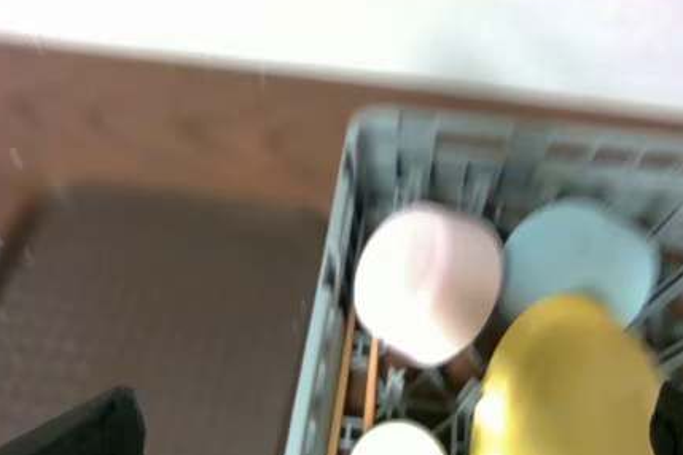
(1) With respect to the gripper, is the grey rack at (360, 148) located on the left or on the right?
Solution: Left, no doubt.
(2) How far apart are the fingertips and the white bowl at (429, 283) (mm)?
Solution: Something like 243 mm.
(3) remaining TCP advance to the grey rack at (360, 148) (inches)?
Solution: 13.7 in or so.
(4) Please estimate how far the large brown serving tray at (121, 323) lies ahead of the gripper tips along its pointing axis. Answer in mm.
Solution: 299 mm ahead.
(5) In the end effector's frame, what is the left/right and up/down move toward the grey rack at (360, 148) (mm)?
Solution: The sideways and vertical offset from the gripper's axis to the grey rack at (360, 148) is 24 mm to the left and 37 mm down.
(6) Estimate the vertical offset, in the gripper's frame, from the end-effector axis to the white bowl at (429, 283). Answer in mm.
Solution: The up/down move of the end effector in its own frame that lines it up with the white bowl at (429, 283) is 94 mm down.
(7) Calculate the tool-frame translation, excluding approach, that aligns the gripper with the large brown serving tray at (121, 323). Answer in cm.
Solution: The gripper should go 23.0 cm to the left and 17.7 cm down.
